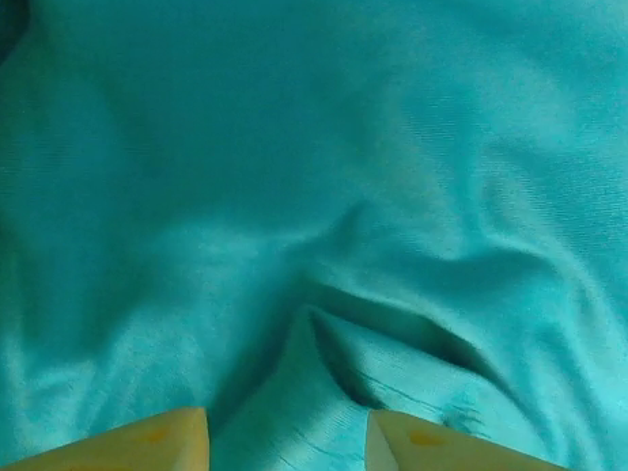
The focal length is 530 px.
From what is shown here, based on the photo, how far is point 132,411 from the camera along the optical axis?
11.4 centimetres

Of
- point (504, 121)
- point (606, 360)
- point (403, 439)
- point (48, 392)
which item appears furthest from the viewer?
point (606, 360)

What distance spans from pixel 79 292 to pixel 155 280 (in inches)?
0.59

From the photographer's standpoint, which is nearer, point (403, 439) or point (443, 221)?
point (403, 439)

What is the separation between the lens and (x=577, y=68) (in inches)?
4.84

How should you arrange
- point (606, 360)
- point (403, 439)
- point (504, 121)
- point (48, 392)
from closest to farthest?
1. point (403, 439)
2. point (48, 392)
3. point (504, 121)
4. point (606, 360)

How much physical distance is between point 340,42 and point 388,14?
0.012m

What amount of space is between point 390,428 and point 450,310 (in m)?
0.054

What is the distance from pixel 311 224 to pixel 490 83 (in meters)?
0.050

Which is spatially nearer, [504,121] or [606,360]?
[504,121]

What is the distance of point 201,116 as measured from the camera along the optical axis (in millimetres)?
103

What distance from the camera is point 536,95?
122 mm

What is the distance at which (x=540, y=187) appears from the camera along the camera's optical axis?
13.0 cm

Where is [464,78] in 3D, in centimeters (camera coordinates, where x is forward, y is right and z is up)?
(11.7, 3.2, 3.4)

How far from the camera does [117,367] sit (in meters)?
0.110

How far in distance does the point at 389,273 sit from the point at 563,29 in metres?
0.065

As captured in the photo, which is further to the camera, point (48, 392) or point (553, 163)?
point (553, 163)

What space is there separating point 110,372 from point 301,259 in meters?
0.048

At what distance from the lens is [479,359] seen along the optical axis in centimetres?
13.4

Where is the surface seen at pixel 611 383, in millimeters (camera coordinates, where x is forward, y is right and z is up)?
(157, 86, -43)

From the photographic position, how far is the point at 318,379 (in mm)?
121

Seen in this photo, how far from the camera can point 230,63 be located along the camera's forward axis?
10.3cm

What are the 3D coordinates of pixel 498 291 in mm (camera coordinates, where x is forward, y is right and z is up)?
(132, 45, -14)
